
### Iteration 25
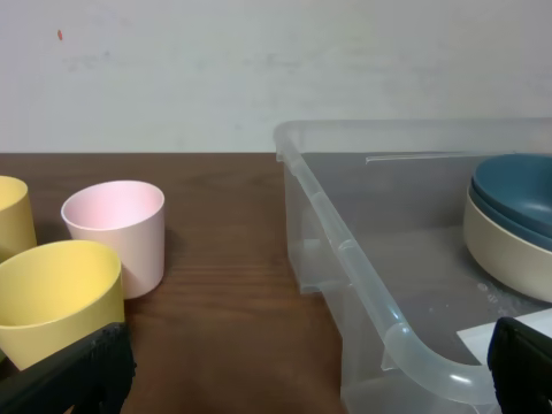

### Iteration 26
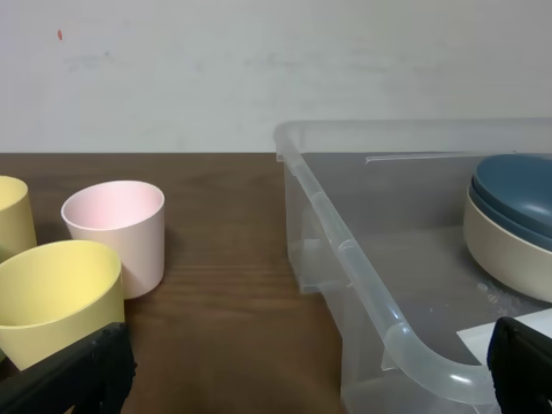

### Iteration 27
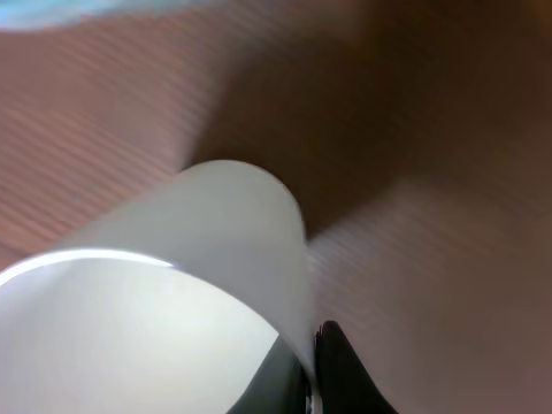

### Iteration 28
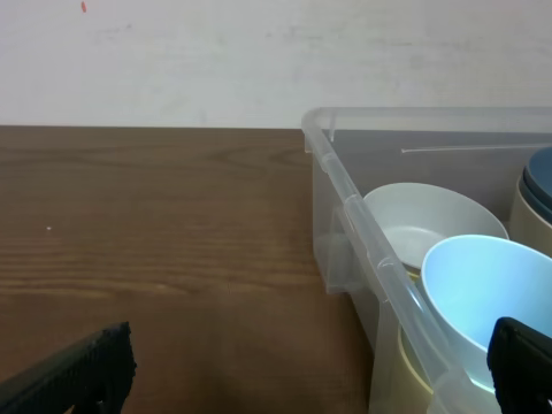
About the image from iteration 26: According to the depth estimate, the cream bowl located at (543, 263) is 29 centimeters from the camera.
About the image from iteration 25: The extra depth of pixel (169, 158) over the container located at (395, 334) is 45 centimeters.
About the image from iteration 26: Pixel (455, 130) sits 37 centimeters from the camera.
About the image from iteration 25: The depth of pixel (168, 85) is 55 centimeters.
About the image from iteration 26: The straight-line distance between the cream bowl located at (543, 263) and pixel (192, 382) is 29 centimeters.
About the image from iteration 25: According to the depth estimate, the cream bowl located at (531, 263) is 30 centimeters from the camera.
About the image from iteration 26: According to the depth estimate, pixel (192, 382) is 27 centimeters from the camera.
